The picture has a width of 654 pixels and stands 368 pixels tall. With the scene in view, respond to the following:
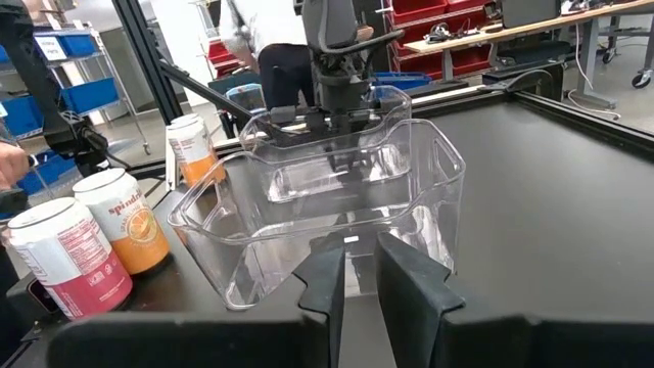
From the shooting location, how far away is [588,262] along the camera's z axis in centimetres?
28.8

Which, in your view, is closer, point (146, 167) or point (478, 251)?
point (478, 251)

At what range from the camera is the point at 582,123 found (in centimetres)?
52.5

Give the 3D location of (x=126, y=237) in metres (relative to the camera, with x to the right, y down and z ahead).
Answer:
(-0.236, 0.061, 0.385)

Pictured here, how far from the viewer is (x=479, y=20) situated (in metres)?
3.412

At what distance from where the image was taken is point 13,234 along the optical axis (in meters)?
0.304

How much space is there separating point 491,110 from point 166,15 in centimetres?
466.8

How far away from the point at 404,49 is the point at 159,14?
312.5 cm

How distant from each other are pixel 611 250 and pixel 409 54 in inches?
134.28

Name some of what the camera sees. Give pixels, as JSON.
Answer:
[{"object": "person", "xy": [281, 56]}]

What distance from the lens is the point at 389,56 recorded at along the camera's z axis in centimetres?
365.0

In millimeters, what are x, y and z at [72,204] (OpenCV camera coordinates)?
(-257, 19, 330)

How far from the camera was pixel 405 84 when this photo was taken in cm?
302.2

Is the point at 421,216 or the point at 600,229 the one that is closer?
the point at 421,216

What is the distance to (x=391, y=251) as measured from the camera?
0.289 feet

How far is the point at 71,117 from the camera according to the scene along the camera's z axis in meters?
0.743

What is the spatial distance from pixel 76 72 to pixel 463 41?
433.4 cm

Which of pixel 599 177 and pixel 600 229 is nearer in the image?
pixel 600 229
